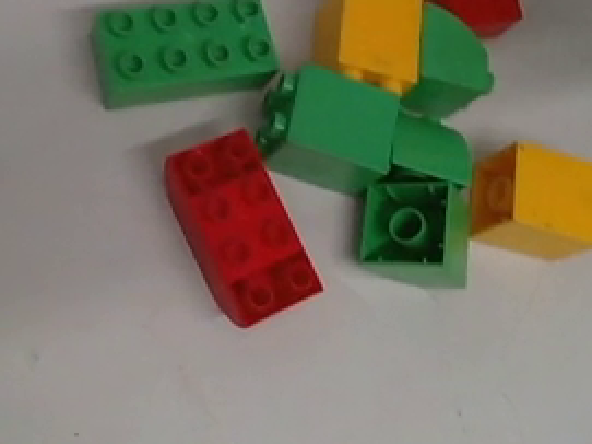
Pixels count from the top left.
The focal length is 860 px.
Which sideways nudge to the yellow brick near <370, 20> is the risky one with the green brick near <208, 47> nearby, right or left from the camera's view? Format: JSON
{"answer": "left"}
Which side of the yellow brick near <370, 20> is the midpoint between the yellow brick near <370, 20> and the green brick near <208, 47>, left or right? Format: JSON
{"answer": "left"}
